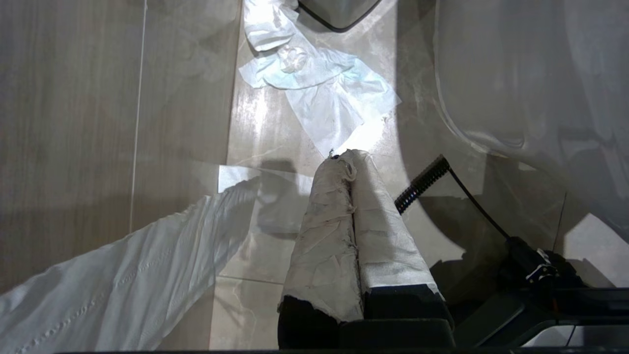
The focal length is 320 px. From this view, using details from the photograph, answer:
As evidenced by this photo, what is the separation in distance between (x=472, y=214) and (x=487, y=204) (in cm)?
3.1

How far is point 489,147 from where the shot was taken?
0.53 metres

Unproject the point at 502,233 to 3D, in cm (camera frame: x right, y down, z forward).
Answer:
(33.4, 9.5, 57.0)

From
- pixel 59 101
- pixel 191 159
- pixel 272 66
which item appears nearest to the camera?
pixel 59 101

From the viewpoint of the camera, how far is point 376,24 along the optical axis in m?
0.53

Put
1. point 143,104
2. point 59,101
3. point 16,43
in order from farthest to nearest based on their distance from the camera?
point 143,104 → point 59,101 → point 16,43

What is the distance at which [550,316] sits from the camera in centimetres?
32.3

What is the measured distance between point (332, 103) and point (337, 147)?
7.5 centimetres

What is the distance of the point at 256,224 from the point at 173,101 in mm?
273

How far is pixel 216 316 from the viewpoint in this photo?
1.918 ft

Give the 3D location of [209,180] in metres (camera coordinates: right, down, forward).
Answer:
(-0.160, -0.001, 0.478)

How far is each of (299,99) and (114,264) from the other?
1.507ft

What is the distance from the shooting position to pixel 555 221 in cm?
56.8

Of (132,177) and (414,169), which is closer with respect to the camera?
(132,177)

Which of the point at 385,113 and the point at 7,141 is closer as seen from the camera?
the point at 7,141

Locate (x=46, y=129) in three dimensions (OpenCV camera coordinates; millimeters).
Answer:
(-161, -31, 189)

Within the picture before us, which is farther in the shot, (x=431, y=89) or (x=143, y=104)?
(x=431, y=89)

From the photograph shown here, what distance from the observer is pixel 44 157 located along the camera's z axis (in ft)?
0.62

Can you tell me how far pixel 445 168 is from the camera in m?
0.56

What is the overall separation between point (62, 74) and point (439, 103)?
1.688 ft

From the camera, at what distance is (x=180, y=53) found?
334 mm

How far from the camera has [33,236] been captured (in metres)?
0.19

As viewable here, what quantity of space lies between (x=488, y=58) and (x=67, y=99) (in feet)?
1.39
